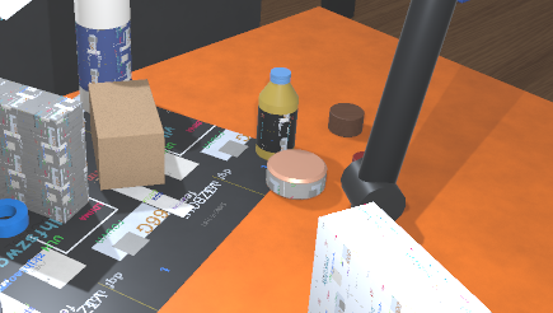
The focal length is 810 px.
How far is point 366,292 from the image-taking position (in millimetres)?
733

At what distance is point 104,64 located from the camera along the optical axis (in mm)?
1256

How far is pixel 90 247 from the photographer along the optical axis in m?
1.03

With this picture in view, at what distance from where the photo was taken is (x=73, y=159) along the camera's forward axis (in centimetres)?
103.8

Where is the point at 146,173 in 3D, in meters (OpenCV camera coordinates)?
(-0.184, 0.025, 1.139)

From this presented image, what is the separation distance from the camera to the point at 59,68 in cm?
155.1

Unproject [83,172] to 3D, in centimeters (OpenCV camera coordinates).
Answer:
(-26.0, 2.2, 107.2)

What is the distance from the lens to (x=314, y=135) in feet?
4.26

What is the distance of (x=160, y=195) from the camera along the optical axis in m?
1.14

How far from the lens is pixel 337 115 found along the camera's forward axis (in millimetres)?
1292

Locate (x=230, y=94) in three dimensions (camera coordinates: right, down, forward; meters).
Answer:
(-0.079, -0.106, 1.394)

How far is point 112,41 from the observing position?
123.9 cm
